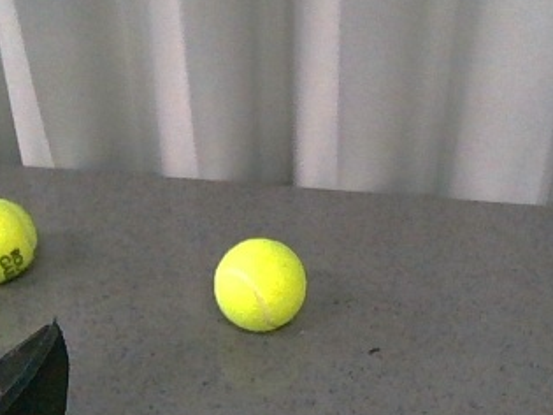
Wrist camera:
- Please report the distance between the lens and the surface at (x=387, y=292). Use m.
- 0.574 metres
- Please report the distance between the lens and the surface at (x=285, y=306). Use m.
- 0.512 metres
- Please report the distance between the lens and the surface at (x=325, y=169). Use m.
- 0.713 metres
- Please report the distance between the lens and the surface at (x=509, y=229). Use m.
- 0.661 metres
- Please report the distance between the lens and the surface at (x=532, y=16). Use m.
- 0.601 metres
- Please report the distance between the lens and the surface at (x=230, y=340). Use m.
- 0.526 metres
